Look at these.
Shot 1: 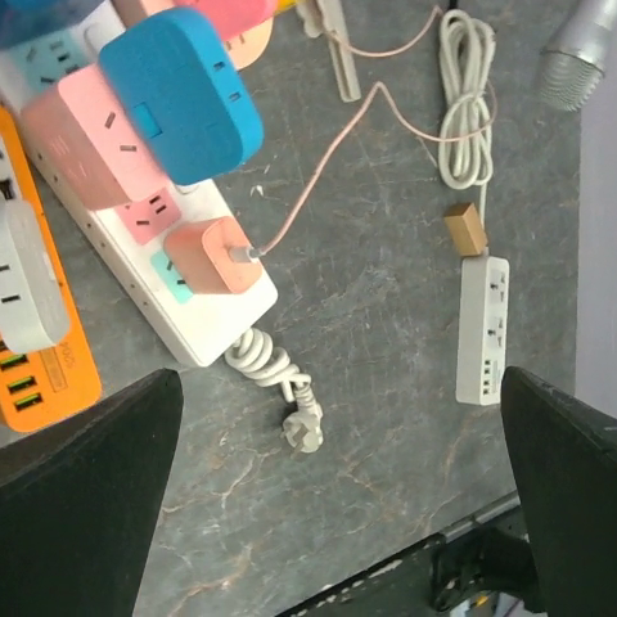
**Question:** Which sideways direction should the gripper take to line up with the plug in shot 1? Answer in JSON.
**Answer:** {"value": "left"}

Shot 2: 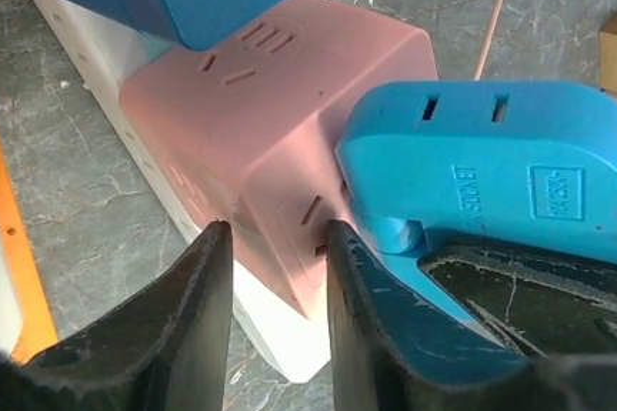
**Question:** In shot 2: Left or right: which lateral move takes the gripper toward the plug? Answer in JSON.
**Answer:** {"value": "right"}

